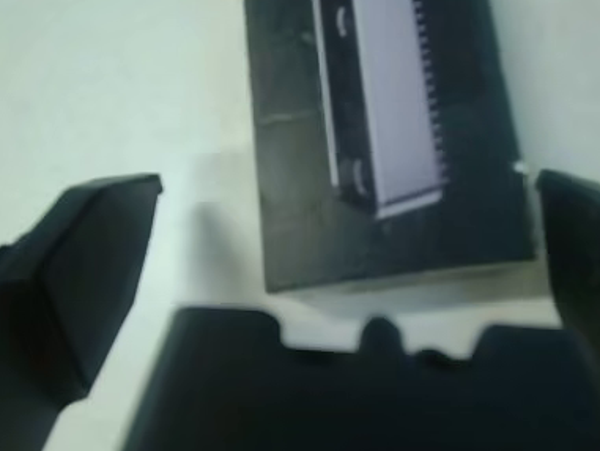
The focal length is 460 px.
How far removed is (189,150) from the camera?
138 millimetres

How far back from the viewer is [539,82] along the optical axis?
0.387 feet

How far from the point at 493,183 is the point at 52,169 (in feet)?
0.418

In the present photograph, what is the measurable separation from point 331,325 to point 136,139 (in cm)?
8.0

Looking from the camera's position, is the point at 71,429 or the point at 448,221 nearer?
the point at 448,221

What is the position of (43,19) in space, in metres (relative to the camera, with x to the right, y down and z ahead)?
(-0.084, -0.067, 0.161)

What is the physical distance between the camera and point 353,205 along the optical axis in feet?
0.324

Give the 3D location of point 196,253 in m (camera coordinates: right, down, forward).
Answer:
(-0.028, 0.008, 0.131)

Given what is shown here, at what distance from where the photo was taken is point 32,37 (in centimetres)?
16.1

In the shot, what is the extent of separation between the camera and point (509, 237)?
0.090 metres

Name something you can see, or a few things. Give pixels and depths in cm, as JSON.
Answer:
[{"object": "box", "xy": [372, 231], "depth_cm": 9.7}]

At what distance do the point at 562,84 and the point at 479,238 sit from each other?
5.7 cm

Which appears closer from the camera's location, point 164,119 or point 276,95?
point 276,95

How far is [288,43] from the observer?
0.365ft

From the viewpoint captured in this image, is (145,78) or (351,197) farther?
(145,78)

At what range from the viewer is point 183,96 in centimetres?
14.2

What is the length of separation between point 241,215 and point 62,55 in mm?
82

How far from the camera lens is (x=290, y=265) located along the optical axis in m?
0.100
